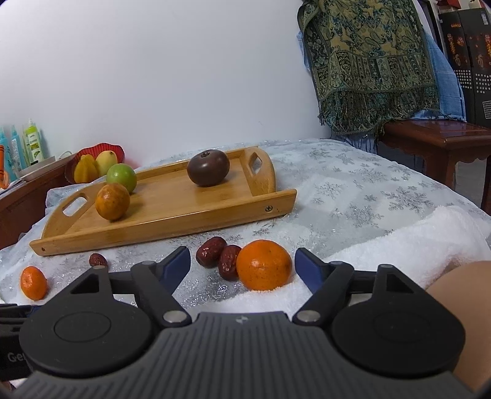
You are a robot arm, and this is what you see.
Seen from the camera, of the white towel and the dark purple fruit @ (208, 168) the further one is the dark purple fruit.
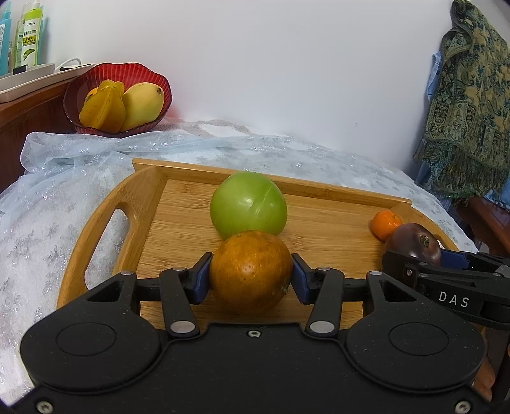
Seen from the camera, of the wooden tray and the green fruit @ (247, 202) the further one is the wooden tray.
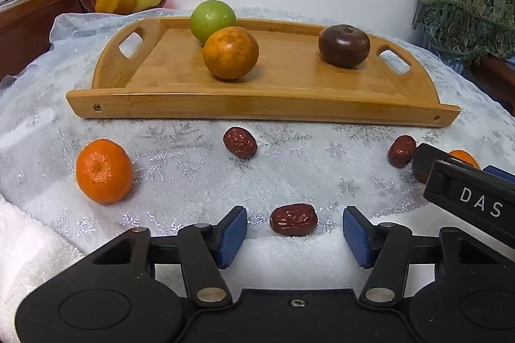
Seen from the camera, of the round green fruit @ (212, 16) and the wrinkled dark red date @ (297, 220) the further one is the round green fruit.
